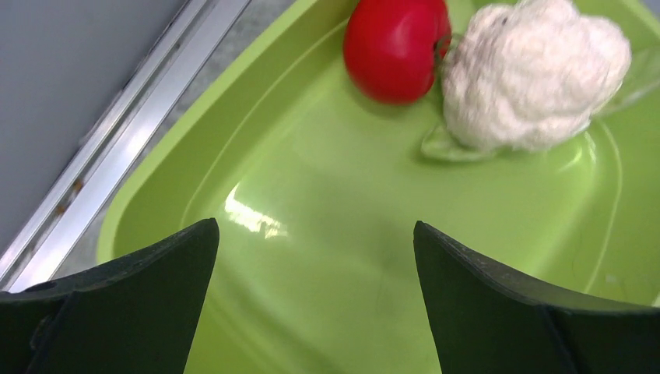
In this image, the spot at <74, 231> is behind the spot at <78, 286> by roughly 17.8 cm.
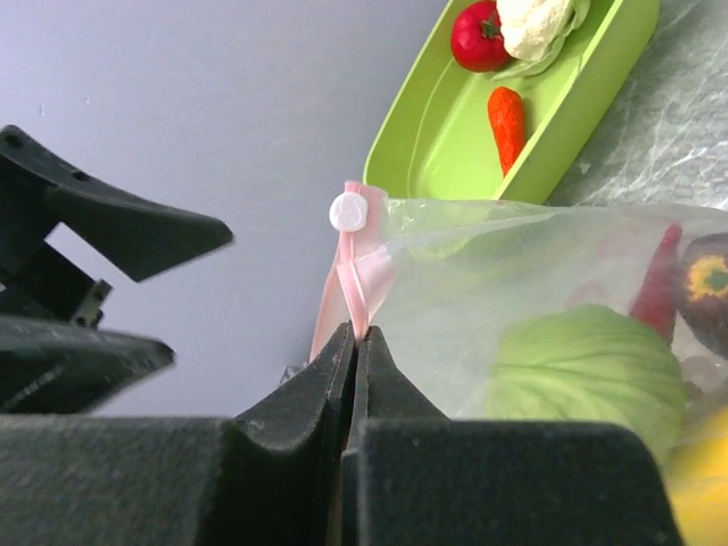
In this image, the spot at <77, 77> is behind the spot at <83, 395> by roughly 40.5 cm.
